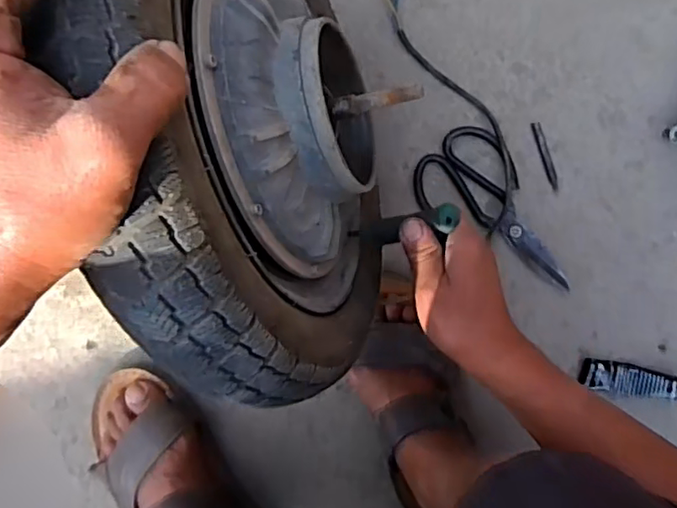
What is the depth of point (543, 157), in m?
0.593
